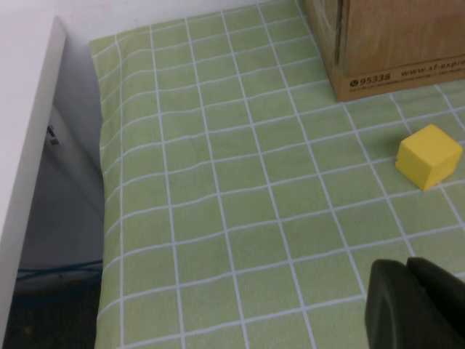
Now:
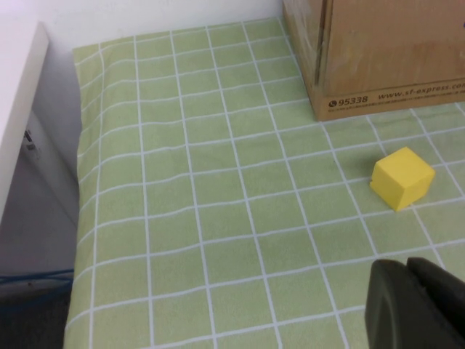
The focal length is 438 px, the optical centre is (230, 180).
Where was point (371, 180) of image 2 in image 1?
[396, 160]
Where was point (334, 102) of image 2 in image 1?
[355, 82]
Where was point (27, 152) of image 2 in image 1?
[50, 147]
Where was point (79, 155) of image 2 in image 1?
[101, 148]
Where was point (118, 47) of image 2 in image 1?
[134, 38]
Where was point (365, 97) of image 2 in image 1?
[388, 75]
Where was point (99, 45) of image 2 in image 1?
[115, 36]
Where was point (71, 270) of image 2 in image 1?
[100, 261]
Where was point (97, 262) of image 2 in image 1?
[124, 252]
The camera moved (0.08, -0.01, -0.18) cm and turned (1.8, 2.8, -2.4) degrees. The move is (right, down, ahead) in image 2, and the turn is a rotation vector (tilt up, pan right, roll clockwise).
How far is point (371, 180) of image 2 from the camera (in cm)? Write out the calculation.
Match in image 1: (396, 160)
Lens distortion: small
Corrected for the turn = (396, 160) rotated by (-1.8, -2.8, 2.4) degrees = (372, 180)
Disparity in x = 372 - 371 = 1 px, too small to triangulate
Depth ≈ 42.5 cm
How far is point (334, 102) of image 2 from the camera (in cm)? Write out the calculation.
Match in image 1: (355, 82)
Lens distortion: small
Corrected for the turn = (355, 82) rotated by (-1.8, -2.8, 2.4) degrees = (335, 102)
Disparity in x = 335 - 334 = 1 px, too small to triangulate
Depth ≈ 45.6 cm
